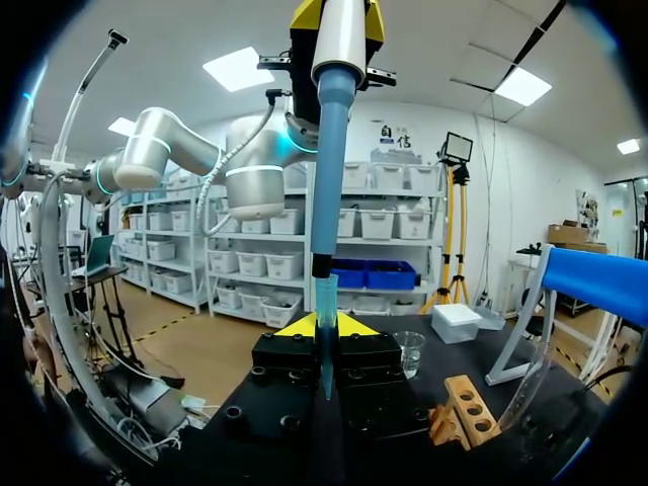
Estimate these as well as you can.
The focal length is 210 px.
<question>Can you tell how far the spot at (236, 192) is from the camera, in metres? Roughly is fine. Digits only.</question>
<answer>0.3</answer>
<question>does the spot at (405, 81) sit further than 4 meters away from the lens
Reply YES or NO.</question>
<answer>NO</answer>
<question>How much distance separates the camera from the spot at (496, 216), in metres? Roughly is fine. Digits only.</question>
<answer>2.0</answer>
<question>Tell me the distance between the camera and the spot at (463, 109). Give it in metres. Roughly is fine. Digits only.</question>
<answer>2.0</answer>
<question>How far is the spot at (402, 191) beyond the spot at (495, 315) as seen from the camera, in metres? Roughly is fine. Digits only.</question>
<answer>1.2</answer>
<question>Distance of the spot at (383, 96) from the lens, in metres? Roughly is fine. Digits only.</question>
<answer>2.1</answer>
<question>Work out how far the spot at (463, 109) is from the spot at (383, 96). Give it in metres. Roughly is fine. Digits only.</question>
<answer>1.1</answer>
